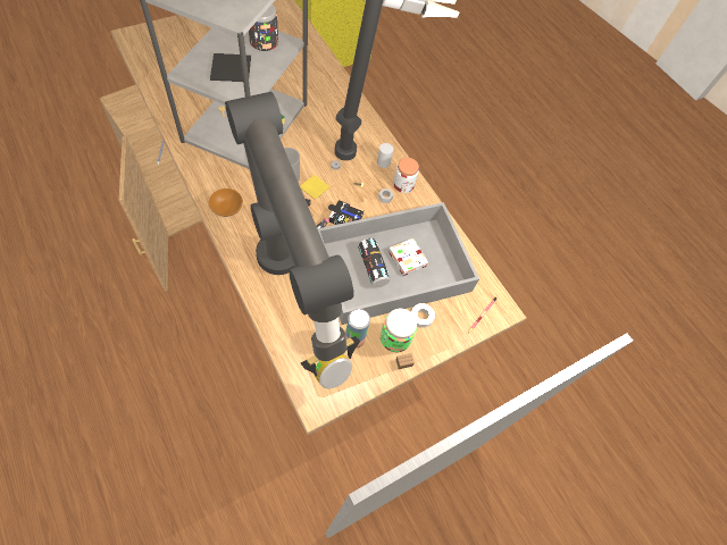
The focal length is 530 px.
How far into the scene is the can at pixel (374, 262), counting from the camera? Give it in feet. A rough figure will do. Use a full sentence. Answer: Seen from the camera, the can at pixel (374, 262) lies at a depth of 5 ft.
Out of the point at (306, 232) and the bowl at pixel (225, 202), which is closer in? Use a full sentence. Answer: Of the point at (306, 232) and the bowl at pixel (225, 202), nearest the camera position is the point at (306, 232).
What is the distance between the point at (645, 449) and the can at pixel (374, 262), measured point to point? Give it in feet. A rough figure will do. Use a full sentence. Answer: The direct distance between the point at (645, 449) and the can at pixel (374, 262) works out to 5 ft.
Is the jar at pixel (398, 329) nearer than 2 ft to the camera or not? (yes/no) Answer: No
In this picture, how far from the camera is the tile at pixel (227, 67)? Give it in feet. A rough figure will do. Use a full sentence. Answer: In camera coordinates, the tile at pixel (227, 67) has a depth of 5 ft.
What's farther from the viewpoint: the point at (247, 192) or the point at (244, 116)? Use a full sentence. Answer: Of the point at (247, 192) and the point at (244, 116), the more remote from the camera is the point at (247, 192).
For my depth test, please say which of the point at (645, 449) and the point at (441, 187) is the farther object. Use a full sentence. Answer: Between the point at (645, 449) and the point at (441, 187), the object deeper in the scene is the point at (441, 187).
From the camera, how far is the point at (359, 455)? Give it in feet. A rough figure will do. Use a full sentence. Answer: From the lens, the point at (359, 455) is about 7 ft away.
